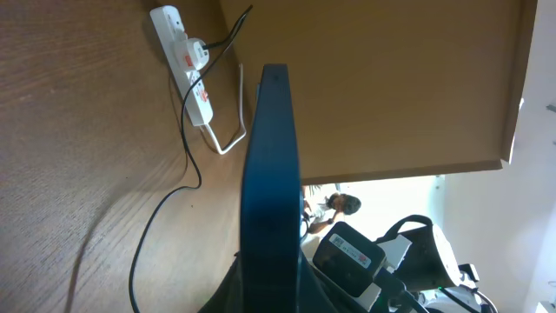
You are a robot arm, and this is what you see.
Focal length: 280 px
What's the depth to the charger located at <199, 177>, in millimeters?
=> 528 mm
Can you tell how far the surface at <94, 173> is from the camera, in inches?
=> 11.9 in
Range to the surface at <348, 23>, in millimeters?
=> 777 mm
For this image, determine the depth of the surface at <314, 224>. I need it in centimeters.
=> 269.9 cm
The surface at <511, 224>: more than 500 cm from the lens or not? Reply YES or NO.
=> NO
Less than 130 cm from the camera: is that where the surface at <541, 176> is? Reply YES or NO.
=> NO
